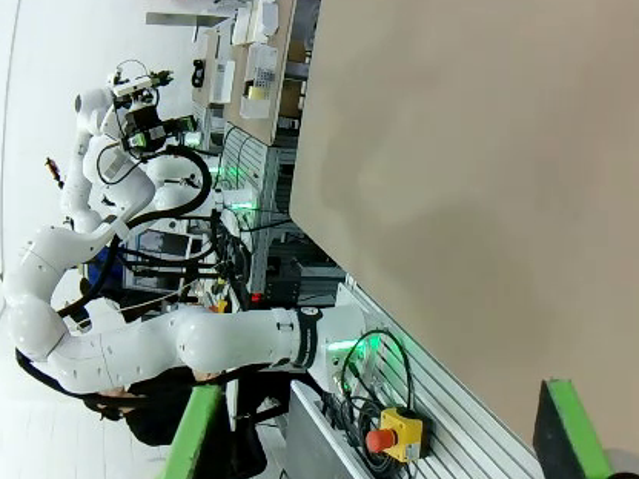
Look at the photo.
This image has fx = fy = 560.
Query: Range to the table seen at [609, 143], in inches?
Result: 16.6 inches
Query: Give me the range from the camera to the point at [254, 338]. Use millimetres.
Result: 1053 millimetres
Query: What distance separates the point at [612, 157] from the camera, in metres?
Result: 0.420 metres
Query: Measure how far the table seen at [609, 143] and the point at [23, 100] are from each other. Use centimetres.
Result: 534.3 centimetres
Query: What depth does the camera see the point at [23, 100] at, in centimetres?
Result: 464.3 centimetres
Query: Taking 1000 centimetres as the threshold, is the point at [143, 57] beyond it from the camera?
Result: no
